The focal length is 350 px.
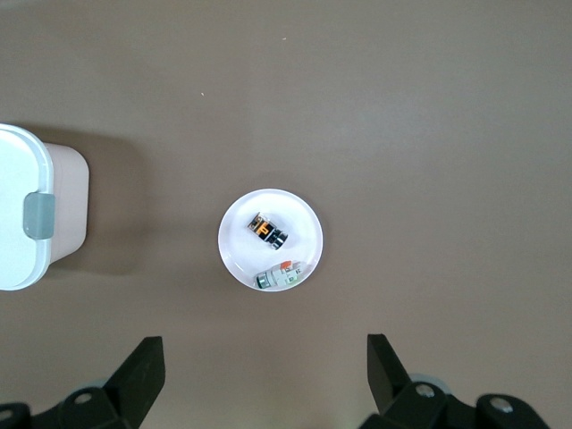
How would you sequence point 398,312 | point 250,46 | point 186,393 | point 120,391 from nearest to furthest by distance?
1. point 120,391
2. point 250,46
3. point 398,312
4. point 186,393

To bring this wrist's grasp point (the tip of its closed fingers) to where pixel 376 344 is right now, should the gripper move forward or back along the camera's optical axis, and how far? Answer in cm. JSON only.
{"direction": "back", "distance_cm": 2.6}

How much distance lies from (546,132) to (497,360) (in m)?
0.420

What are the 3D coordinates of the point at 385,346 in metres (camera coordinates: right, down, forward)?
(0.038, 0.051, 0.135)

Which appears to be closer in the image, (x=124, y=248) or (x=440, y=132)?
(x=440, y=132)

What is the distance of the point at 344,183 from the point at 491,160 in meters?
0.255

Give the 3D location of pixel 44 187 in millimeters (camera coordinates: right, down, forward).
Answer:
(-340, -40, 477)

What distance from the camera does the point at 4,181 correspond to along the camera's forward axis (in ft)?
1.560

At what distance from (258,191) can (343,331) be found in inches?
12.00

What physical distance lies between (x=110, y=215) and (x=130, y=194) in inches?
2.28

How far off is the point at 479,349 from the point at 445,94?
0.468 metres

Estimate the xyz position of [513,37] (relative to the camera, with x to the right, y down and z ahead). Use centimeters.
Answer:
(37.0, -29.4, 56.3)

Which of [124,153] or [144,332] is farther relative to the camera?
[144,332]

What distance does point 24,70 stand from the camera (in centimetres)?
60.7

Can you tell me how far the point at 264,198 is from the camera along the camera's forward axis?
614 mm

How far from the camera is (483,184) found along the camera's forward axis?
1.964 ft

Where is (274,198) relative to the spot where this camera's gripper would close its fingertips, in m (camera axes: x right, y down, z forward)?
(-0.013, -0.090, 0.449)

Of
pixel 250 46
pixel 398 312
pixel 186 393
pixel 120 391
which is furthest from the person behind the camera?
pixel 186 393

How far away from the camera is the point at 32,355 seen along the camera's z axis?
26.96 inches

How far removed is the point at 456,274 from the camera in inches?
24.54

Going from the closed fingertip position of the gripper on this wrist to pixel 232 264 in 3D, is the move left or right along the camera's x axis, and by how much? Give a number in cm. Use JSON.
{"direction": "left", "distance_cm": 8.9}

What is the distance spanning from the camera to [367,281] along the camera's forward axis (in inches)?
24.91

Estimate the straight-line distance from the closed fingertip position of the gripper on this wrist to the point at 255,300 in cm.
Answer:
49.6

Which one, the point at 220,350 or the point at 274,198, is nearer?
the point at 274,198

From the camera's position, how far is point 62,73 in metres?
0.604

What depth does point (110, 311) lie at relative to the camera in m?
0.664

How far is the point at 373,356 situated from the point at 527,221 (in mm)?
608
